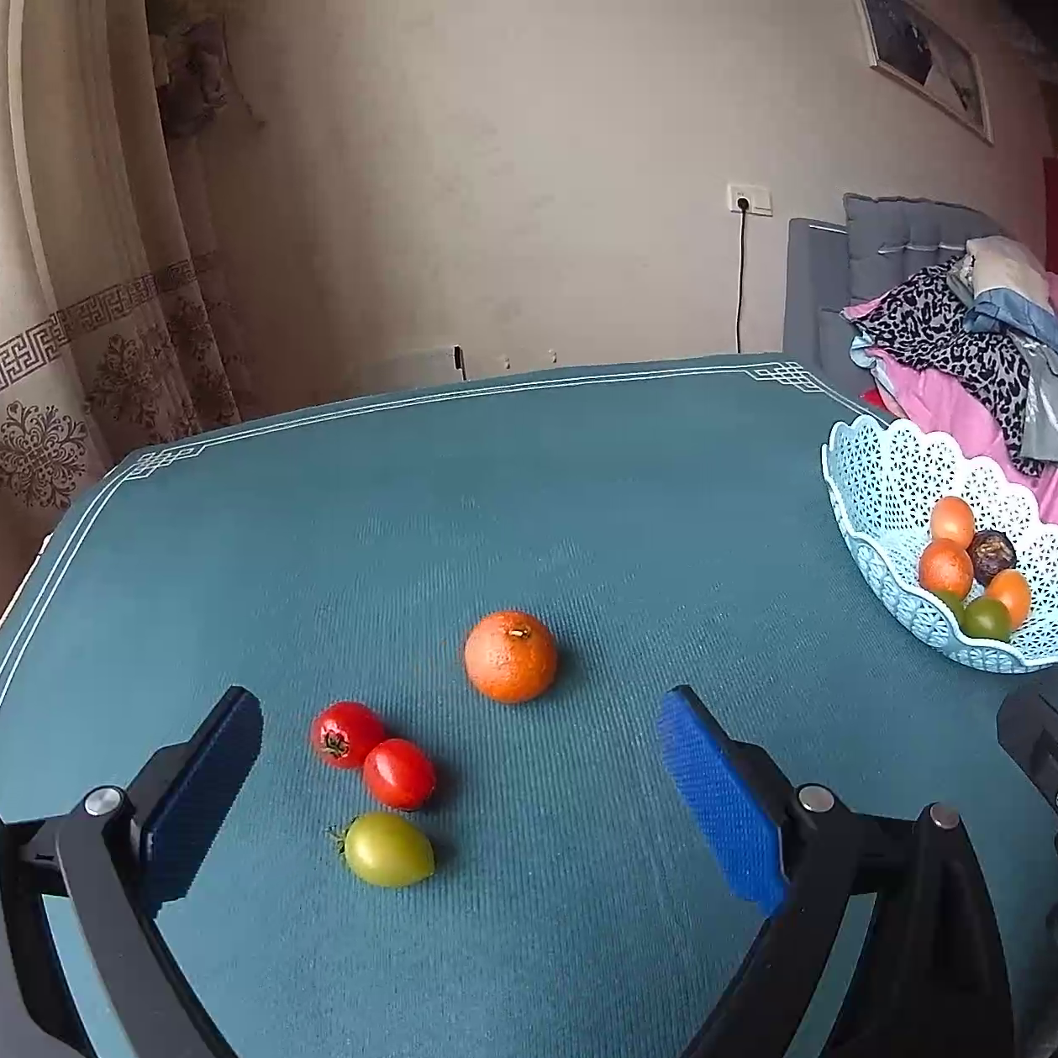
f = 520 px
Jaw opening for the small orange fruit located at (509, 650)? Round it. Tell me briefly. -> 4 centimetres wide.
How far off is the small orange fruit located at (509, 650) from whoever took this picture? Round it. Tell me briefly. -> Close to 20 centimetres.
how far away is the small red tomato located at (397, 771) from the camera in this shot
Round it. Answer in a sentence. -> I'd say 18 centimetres.
